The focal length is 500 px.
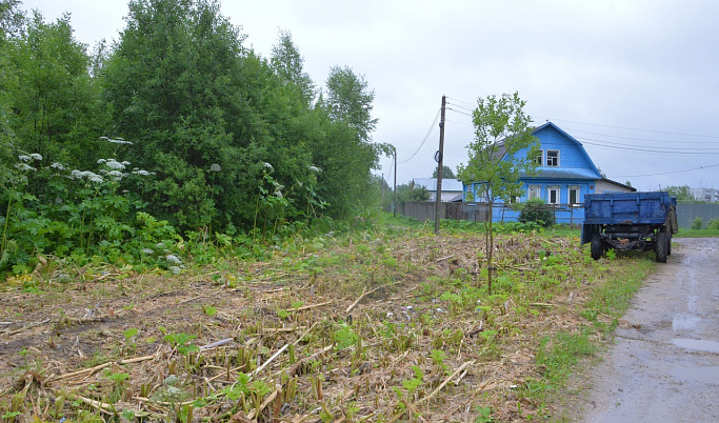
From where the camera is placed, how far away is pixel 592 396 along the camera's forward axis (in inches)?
175

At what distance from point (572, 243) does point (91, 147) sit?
46.0 ft

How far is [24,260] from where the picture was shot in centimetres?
880

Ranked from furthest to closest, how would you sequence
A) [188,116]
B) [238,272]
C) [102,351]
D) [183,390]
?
[188,116] → [238,272] → [102,351] → [183,390]

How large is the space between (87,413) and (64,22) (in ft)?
49.0

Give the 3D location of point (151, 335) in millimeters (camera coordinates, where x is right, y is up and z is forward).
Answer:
(-2239, -1329, 5363)

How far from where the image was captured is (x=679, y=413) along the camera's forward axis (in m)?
4.14

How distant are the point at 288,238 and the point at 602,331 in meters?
8.84

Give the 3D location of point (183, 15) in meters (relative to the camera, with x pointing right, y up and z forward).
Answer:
(-4.87, 5.44, 13.82)

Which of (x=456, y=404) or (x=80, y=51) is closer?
(x=456, y=404)

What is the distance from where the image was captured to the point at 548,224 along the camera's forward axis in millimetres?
29250

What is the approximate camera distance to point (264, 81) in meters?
16.3

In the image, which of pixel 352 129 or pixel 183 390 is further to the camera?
pixel 352 129

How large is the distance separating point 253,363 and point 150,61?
10.8m

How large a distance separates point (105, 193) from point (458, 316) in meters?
7.56

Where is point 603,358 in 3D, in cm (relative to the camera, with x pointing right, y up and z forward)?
(271, -163, 555)

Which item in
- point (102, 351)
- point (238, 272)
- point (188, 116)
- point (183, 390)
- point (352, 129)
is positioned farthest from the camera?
point (352, 129)

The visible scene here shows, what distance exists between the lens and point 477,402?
421 cm

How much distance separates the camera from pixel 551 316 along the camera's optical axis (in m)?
7.29

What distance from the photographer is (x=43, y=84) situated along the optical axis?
38.1ft

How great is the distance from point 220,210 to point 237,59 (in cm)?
435

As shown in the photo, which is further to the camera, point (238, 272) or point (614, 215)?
point (614, 215)

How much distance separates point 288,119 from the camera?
1622cm
